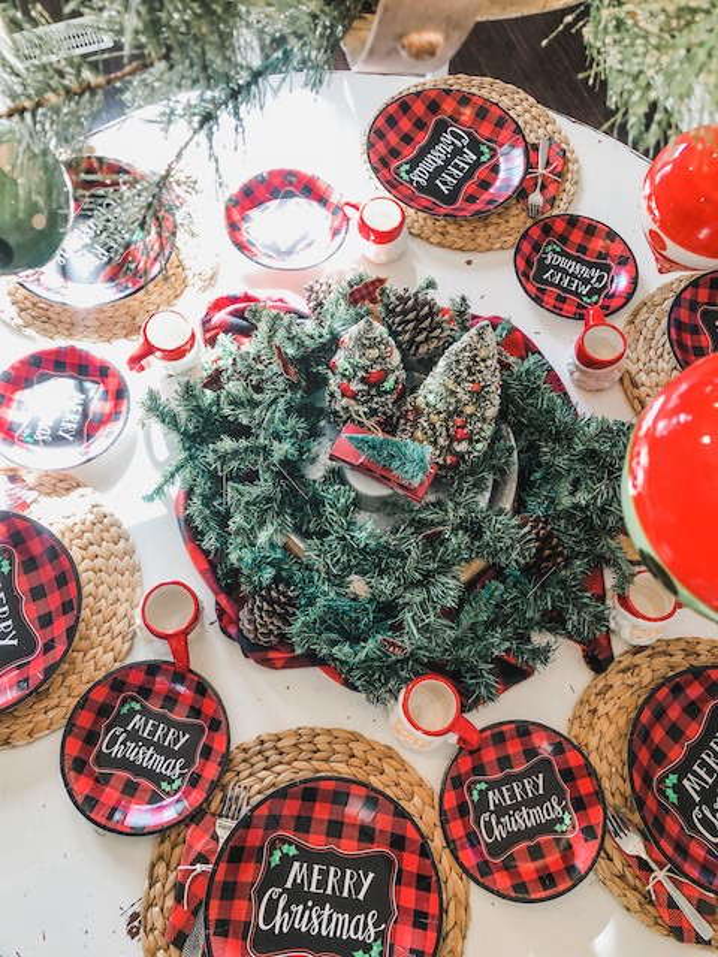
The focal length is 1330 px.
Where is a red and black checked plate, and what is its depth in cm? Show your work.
Location: (524, 812)
Edges: (501, 722), (545, 899)
Size in the image = √((545 - 501)² + (899 - 722)²) = 182 px
Actual size ≈ 21.1 cm
Distance from the camera = focal length · actual size / size in the image = 1330 · 21.1 / 182 = 154.2 cm
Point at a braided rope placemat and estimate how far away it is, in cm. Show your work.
Location: (292, 767)
Edges: (157, 839), (436, 800)
Size in the image = √((436 - 157)² + (839 - 800)²) = 282 px
Actual size ≈ 33.0 cm
Distance from the camera = focal length · actual size / size in the image = 1330 · 33.0 / 282 = 155.6 cm
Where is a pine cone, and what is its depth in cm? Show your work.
Location: (418, 325)
Edges: (392, 295), (442, 352)
Size in the image = √((442 - 392)² + (352 - 295)²) = 76 px
Actual size ≈ 9.3 cm
Distance from the camera = focal length · actual size / size in the image = 1330 · 9.3 / 76 = 162.8 cm
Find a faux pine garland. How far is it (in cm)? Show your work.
Location: (416, 549)
Edges: (147, 410), (627, 580)
Size in the image = √((627 - 147)² + (580 - 410)²) = 509 px
Actual size ≈ 61.4 cm
Distance from the camera = focal length · actual size / size in the image = 1330 · 61.4 / 509 = 160.4 cm
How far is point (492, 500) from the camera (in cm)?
164.1
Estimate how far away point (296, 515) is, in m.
1.609
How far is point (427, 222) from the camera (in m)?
1.895
